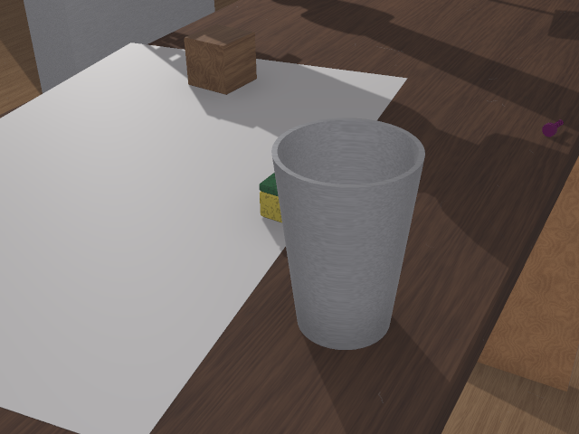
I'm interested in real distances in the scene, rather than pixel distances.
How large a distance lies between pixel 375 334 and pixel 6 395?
20.6cm

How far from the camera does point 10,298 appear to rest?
1.567 ft

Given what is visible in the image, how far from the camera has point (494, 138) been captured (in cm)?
66.0

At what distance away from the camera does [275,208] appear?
542 millimetres

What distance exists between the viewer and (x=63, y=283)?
0.49 m

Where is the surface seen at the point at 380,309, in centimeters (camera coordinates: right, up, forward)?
(5.1, -5.2, 42.1)

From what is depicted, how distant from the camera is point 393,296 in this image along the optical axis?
0.43 metres

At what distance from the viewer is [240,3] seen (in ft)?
3.37

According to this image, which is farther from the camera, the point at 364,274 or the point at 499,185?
the point at 499,185

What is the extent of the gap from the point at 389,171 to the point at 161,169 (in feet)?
0.83

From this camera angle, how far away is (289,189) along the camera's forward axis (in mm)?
380

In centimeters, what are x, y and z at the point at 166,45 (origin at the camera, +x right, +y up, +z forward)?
(-14.6, 20.2, 88.4)

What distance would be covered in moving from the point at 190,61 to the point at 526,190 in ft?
1.19

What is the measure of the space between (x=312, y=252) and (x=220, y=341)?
0.291ft

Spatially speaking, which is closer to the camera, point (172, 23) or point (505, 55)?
point (505, 55)

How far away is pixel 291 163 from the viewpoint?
421 millimetres

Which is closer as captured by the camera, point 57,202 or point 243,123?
point 57,202
